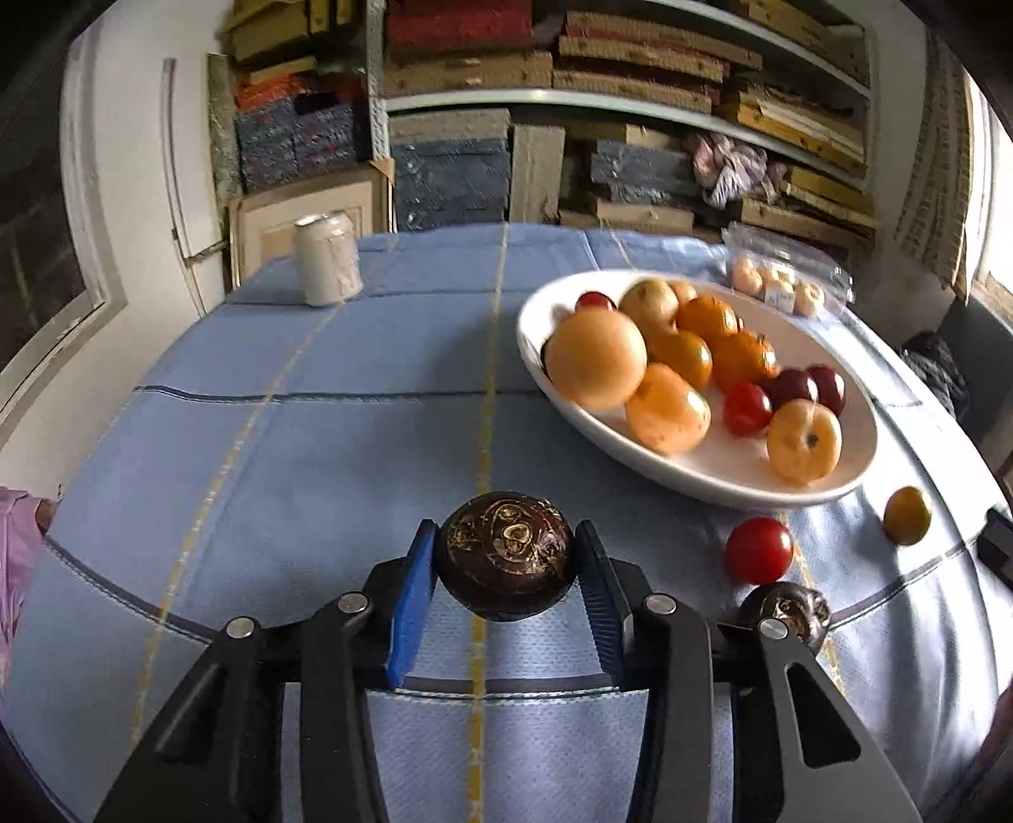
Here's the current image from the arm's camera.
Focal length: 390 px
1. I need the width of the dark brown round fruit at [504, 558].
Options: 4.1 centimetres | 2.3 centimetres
4.1 centimetres
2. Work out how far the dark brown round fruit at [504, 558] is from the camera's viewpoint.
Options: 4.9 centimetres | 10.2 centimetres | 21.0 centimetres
10.2 centimetres
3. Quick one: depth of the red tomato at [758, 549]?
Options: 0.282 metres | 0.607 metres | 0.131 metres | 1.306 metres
0.131 metres
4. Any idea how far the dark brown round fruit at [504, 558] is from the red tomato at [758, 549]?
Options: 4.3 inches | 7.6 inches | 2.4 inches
4.3 inches
